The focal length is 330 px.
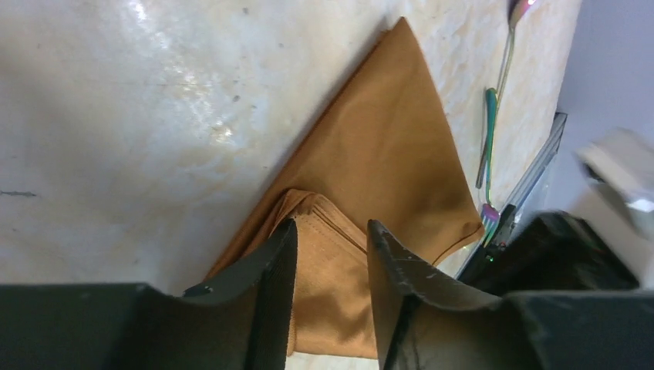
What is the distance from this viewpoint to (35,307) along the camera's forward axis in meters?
0.032

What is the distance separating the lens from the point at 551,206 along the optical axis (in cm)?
70.6

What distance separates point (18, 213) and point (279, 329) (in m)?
0.076

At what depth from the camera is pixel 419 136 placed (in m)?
0.218

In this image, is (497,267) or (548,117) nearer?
(497,267)

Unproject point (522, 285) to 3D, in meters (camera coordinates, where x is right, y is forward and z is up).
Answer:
(0.119, 0.207, -0.063)

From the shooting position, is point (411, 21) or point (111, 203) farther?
point (411, 21)

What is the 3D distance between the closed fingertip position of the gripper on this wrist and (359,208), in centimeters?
5.3

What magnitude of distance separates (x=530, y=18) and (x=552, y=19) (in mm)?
70

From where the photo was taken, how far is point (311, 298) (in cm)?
19.0

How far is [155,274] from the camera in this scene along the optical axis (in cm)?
12.0

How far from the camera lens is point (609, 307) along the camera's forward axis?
3.2cm

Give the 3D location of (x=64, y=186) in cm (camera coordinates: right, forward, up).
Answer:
(-7.4, 9.1, -0.1)

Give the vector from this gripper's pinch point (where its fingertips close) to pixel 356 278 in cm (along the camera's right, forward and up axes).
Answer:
(1.6, 6.7, -4.1)

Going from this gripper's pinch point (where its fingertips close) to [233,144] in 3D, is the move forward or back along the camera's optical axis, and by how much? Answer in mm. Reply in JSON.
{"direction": "back", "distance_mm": 24}

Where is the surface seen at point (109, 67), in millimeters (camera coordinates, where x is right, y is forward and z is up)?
(-60, 89, 32)

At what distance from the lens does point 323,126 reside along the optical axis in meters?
0.154

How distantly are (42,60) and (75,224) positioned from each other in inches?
1.78

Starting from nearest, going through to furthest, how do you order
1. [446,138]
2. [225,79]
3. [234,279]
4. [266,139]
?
[234,279] < [225,79] < [266,139] < [446,138]

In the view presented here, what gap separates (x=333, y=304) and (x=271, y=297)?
132 millimetres

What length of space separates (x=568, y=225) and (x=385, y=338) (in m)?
0.158

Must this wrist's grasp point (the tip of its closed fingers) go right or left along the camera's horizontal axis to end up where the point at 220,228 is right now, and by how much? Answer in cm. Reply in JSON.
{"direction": "left", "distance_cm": 4.5}

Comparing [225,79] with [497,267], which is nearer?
[225,79]

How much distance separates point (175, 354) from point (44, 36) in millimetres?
83

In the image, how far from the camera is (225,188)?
0.129 metres

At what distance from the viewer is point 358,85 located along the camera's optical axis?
15.9cm

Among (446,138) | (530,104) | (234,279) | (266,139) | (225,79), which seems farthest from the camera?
(530,104)
